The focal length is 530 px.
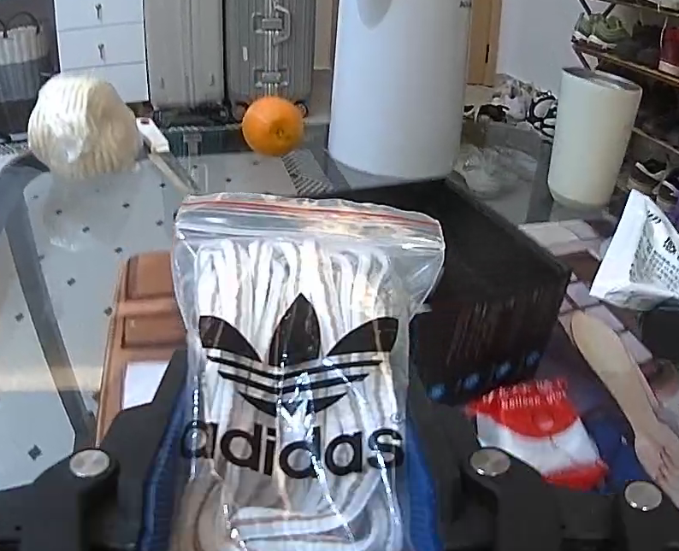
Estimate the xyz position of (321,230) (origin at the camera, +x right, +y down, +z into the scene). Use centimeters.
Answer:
(-0.5, -1.2, 14.1)

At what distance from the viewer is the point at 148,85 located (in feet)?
5.949

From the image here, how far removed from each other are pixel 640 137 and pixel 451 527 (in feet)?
6.298

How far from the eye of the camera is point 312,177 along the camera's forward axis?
0.503 m

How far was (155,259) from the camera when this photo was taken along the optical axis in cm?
36.1

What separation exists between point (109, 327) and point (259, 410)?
0.755 feet

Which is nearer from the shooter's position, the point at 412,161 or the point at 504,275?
the point at 504,275

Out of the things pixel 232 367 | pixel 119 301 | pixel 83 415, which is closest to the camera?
pixel 232 367

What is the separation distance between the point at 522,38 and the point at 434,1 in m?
2.315

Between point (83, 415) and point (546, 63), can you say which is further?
point (546, 63)

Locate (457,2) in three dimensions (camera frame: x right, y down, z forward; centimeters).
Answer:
(11.6, -25.3, 43.7)

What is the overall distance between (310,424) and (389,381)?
18 mm

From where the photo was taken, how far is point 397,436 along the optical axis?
97 mm

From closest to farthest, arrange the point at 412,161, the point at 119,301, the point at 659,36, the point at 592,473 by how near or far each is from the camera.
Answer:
the point at 592,473 < the point at 119,301 < the point at 412,161 < the point at 659,36

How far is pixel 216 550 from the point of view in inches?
3.21

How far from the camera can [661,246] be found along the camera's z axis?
17.3 centimetres

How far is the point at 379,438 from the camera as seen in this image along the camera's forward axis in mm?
97

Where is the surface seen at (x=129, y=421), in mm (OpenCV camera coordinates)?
(-38, 28, 89)

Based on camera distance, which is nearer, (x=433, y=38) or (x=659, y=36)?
(x=433, y=38)

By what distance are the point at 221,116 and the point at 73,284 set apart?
168.8 cm

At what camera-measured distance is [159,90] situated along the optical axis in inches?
72.09

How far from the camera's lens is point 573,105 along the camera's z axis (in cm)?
43.5

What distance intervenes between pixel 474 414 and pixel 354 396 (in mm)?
156
